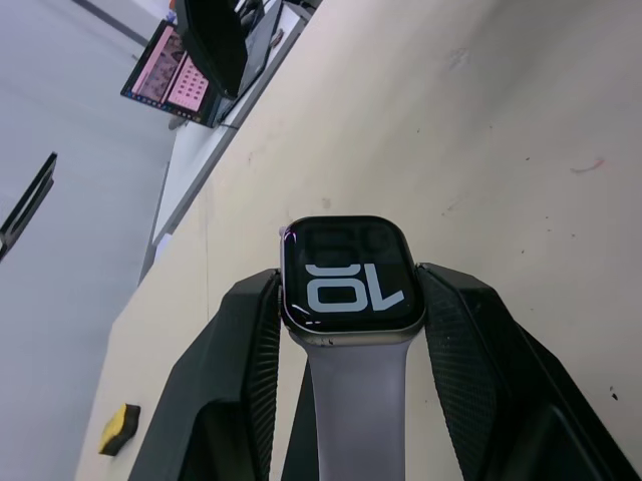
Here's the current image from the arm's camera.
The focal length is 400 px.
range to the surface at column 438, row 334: 9 cm
